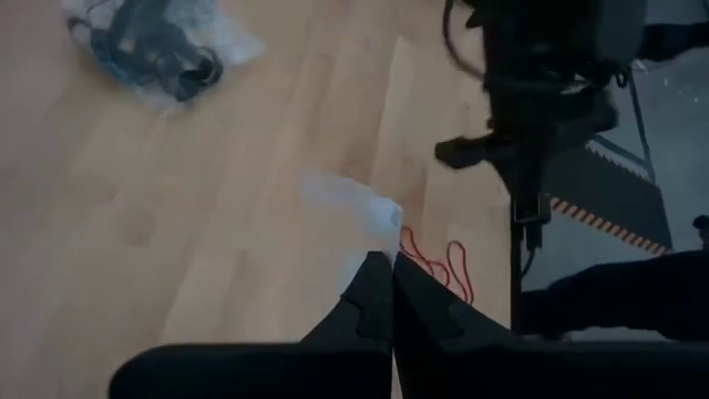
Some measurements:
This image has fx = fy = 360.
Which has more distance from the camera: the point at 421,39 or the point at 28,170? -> the point at 421,39
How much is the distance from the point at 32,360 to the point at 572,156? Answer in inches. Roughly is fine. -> 87 inches
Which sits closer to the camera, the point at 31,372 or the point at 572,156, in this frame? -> the point at 31,372
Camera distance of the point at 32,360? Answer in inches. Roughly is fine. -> 11 inches
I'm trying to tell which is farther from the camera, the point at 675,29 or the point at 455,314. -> the point at 675,29
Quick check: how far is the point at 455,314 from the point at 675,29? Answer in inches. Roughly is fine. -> 37 inches
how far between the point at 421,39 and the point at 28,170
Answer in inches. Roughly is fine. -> 22 inches
